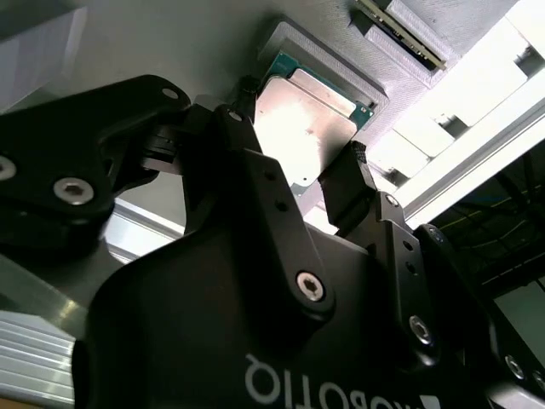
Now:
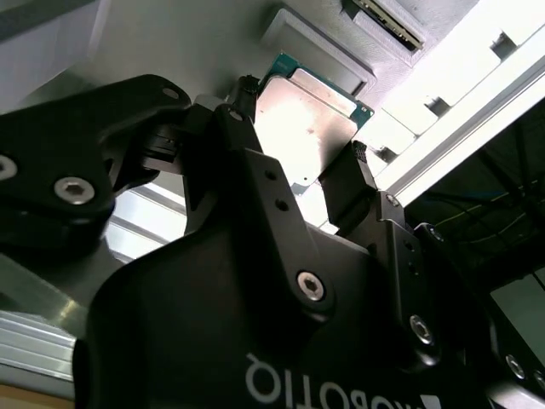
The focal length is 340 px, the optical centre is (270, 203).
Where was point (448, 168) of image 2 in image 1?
[463, 192]
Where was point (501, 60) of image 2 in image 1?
[528, 77]
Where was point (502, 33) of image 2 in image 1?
[529, 47]
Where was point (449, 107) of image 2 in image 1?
[467, 128]
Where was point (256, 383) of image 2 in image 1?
on the gripper
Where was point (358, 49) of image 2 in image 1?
[368, 66]
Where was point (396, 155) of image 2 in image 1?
[407, 178]
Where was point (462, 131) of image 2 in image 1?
[481, 153]
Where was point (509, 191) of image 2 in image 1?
[512, 196]
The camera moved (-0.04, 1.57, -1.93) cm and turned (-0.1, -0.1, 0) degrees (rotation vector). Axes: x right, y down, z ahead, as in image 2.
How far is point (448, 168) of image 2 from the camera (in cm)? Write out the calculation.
In image 1: (463, 192)
Lens distortion: small
With the camera's turn undone = (463, 192) rotated by (0.1, 0.1, 0) degrees = (464, 191)
Disparity in y = 191 - 168 = 23 px
Pixels from centre = 191 - 203 = -12 px
Depth = (focal length * move down - pixels from centre * move ahead) / disparity = (340 * 1.57 - (-12) * (-1.93)) / 23 = (533.8 - 23.16) / 23 = 510.64 / 23 = 22.2 cm
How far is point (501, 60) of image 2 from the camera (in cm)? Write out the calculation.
In image 1: (528, 77)
Lens distortion: small
With the camera's turn undone = (528, 77) rotated by (0.1, 0.1, 0) degrees = (529, 76)
Disparity in x = 529 - 501 = 28 px
Pixels from centre = 529 - 270 = 259 px
Depth = (focal length * move right - pixels from centre * move ahead) / disparity = (340 * (-0.04) - 259 * (-1.93)) / 28 = (-13.6 - (-499.87)) / 28 = 486.27 / 28 = 17.4 cm
